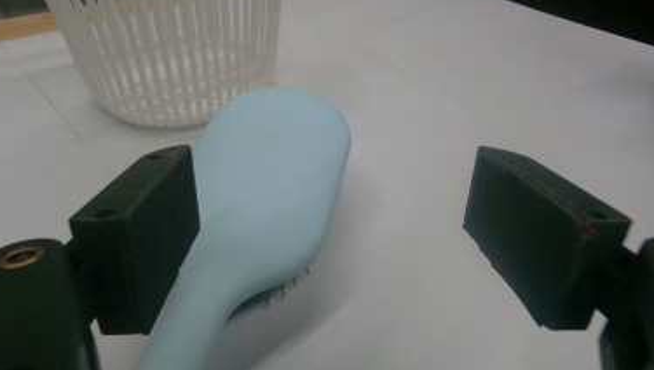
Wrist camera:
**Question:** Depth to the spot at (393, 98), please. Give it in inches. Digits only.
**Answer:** 11.8

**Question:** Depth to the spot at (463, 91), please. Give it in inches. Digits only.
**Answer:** 12.6

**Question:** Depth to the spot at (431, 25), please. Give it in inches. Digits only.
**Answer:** 16.6

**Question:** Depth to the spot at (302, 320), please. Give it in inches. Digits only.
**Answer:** 6.2

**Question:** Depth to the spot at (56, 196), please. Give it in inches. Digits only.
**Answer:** 7.5

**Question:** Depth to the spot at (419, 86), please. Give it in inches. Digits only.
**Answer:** 12.5

